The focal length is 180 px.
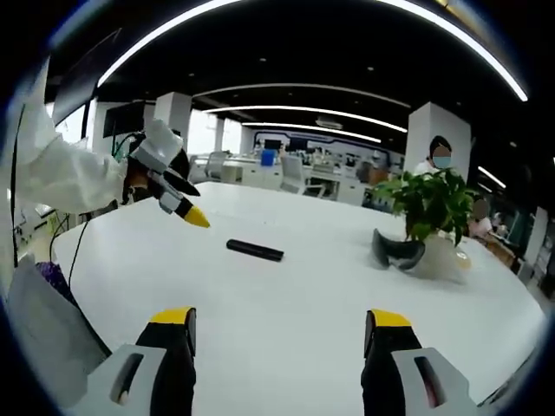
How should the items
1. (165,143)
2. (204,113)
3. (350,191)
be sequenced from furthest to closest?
(204,113)
(350,191)
(165,143)

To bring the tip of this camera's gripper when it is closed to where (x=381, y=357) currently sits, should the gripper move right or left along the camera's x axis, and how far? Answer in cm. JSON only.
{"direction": "right", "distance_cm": 3.3}

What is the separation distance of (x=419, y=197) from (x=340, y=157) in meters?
4.405

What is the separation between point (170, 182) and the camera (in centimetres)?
29.7

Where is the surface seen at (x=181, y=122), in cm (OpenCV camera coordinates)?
(-213.3, -220.6, 314.8)

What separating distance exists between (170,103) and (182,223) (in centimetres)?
378.5

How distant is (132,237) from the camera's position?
425mm

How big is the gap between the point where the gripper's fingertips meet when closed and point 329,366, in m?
0.164

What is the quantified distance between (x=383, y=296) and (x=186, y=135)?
444.5 centimetres

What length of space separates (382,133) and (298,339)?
5.242 metres

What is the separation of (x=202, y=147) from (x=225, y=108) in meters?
1.213

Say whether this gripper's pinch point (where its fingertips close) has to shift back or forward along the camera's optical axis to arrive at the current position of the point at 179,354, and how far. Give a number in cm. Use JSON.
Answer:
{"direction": "back", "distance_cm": 7.0}

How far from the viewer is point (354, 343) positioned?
0.729ft

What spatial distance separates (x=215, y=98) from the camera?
357.3 cm

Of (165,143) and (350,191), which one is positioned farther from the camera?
(350,191)

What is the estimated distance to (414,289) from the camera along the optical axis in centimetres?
34.2

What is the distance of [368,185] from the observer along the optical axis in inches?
104.50

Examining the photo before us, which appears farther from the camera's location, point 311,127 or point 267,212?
point 311,127

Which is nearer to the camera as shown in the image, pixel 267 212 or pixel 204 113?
pixel 267 212

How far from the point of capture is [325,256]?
1.541ft

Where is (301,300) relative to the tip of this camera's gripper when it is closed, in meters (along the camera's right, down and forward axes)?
(0.030, 0.088, 0.188)

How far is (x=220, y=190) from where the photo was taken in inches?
42.33

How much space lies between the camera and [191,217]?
10.70 inches

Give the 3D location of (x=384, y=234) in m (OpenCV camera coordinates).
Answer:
(0.443, 0.048, 0.676)

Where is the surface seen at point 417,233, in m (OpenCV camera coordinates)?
(0.401, 0.030, 0.419)

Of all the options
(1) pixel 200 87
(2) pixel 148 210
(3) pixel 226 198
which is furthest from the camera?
(1) pixel 200 87

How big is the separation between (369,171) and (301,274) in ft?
9.856
